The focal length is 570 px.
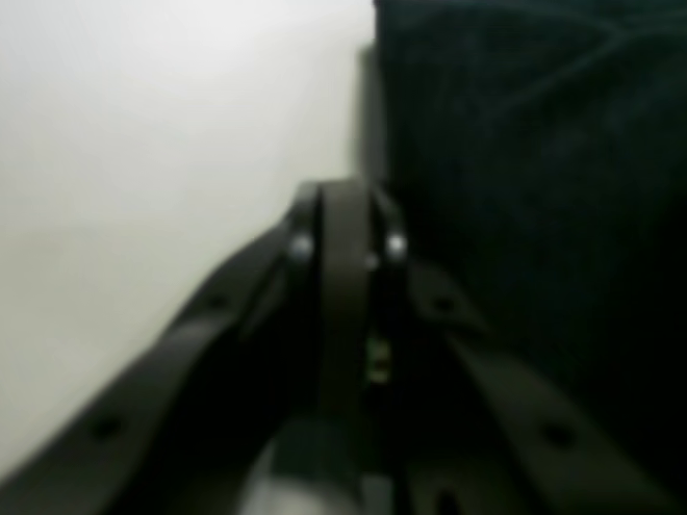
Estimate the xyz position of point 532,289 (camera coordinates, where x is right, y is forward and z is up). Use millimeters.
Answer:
(38, 115, -6)

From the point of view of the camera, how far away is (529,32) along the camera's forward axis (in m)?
0.121

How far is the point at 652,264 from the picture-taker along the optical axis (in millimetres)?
118

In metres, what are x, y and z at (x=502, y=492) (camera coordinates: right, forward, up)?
(0.018, 0.064, -0.026)

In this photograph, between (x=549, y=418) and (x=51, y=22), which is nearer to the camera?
(x=549, y=418)

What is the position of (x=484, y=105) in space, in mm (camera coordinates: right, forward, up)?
(29, 117, 31)

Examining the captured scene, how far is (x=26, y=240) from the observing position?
101 mm

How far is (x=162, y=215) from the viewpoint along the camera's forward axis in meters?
0.107

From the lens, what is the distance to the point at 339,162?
115 millimetres

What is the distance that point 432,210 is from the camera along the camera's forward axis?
11.2 cm

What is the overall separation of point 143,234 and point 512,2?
0.092m

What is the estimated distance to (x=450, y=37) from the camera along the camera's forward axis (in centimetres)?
11.8

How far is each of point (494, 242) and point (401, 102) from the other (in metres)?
0.034

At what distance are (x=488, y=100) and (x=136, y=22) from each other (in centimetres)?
7.2

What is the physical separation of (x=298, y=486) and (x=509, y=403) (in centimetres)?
5.4

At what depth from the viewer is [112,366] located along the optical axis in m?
0.103

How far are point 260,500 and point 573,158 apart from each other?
0.092 m

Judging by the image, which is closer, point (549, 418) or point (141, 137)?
point (549, 418)

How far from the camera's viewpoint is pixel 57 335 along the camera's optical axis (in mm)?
101

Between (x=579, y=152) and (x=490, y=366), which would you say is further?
(x=579, y=152)
